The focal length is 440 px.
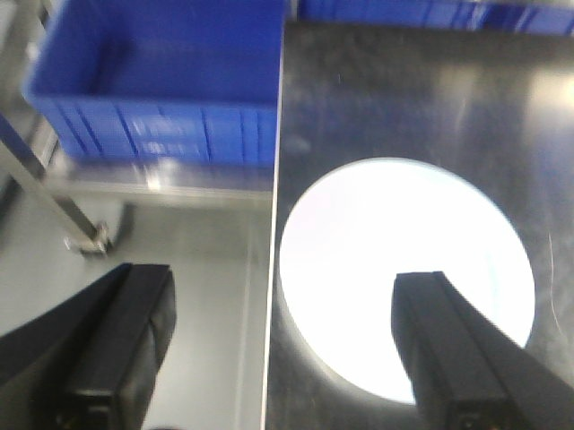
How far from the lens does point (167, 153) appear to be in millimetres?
851

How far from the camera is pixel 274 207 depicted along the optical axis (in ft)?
1.21

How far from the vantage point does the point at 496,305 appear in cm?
33.0

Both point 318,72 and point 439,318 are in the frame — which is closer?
point 439,318

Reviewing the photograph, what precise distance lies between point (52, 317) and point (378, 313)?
0.874 ft

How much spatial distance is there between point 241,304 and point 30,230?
2.022ft

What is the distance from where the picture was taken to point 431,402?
0.09 metres

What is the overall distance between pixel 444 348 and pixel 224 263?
3.745 ft

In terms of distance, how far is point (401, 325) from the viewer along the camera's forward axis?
0.10 meters

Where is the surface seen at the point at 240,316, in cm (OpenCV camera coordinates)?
(-8.7, 30.6, 113.3)

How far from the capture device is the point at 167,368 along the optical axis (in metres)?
1.05

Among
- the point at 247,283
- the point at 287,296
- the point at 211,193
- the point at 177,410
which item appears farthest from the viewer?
the point at 247,283

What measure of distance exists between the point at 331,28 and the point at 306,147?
159mm

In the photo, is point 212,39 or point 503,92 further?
point 212,39

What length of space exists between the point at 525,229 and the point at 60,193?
78.5 centimetres

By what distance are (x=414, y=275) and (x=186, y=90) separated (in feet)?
2.99

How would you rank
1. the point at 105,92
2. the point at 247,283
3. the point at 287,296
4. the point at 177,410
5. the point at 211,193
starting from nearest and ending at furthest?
the point at 287,296 → the point at 211,193 → the point at 105,92 → the point at 177,410 → the point at 247,283

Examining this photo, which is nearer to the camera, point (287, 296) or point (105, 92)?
point (287, 296)

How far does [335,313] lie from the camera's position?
31.3cm

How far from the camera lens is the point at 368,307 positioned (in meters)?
0.32

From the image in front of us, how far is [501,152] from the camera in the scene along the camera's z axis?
403 mm

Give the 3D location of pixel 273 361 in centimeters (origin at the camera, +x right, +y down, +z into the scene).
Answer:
(-0.1, 11.3, 30.4)

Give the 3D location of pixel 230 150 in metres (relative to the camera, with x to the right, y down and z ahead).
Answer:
(-0.084, -0.087, 0.838)
